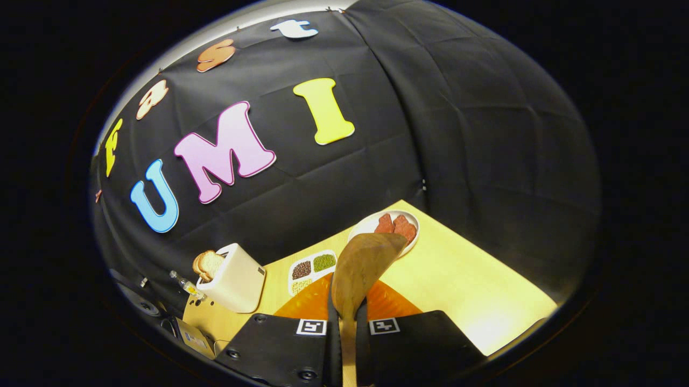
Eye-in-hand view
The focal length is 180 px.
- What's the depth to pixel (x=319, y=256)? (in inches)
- 19.1in
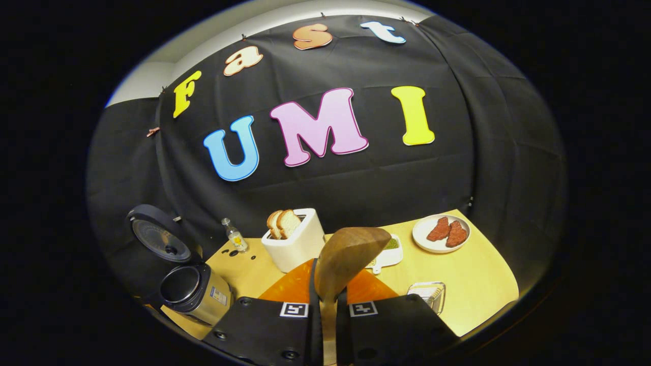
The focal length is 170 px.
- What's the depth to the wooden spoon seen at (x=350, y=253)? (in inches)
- 2.8in
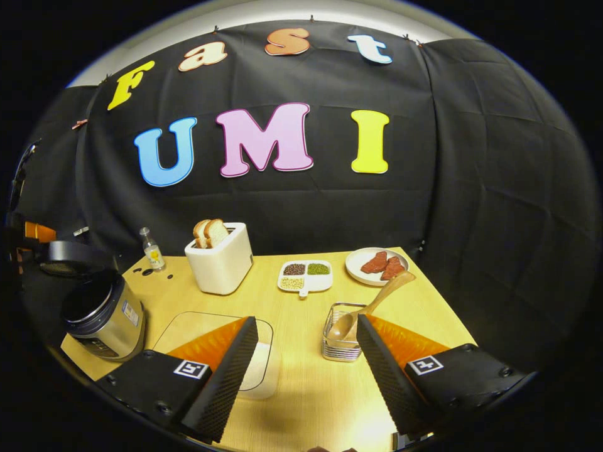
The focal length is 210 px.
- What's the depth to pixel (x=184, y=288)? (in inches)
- 21.5in
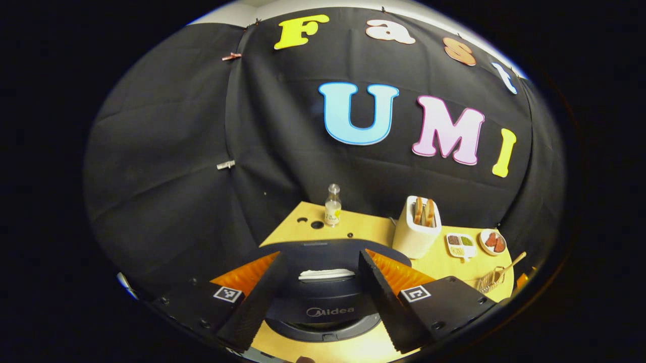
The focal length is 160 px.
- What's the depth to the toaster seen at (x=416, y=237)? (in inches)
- 15.9in
